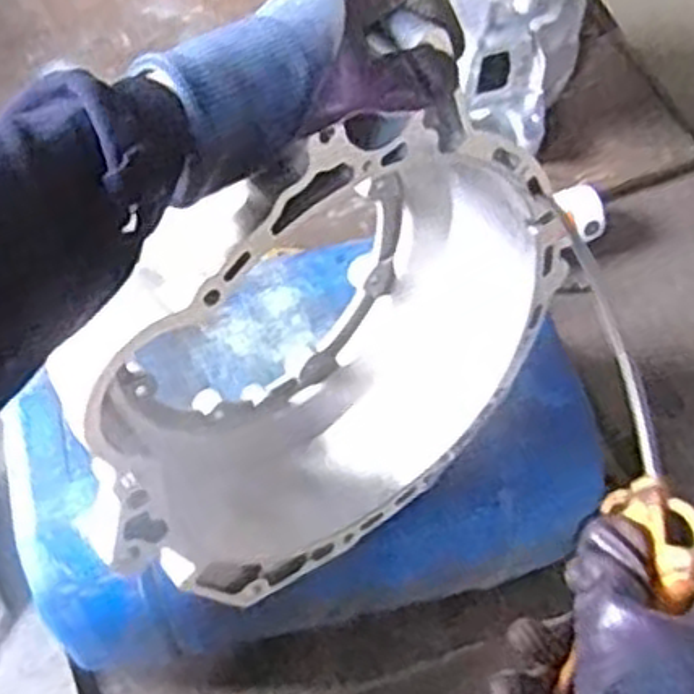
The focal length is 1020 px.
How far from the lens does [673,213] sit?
1.219m

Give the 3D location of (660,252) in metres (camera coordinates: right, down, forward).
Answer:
(0.348, -0.106, 1.196)

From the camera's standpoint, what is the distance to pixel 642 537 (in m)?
0.427

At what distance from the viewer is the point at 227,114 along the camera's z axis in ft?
1.443

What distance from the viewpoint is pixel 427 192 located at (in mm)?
711

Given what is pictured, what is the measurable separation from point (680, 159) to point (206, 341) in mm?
655

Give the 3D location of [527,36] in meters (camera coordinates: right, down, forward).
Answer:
(0.193, -0.339, 1.150)

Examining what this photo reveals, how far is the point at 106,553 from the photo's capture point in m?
0.567

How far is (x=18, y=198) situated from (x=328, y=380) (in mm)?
445

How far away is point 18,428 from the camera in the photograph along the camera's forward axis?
74.5cm

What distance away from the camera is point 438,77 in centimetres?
49.8

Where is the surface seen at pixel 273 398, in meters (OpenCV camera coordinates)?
(-0.058, 0.039, 0.771)

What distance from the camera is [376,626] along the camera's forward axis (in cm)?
94.3

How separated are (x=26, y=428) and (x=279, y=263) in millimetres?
256

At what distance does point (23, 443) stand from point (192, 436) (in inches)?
5.36

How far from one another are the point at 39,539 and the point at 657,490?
0.477 metres

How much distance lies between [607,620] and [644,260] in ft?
2.821

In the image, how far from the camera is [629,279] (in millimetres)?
1169
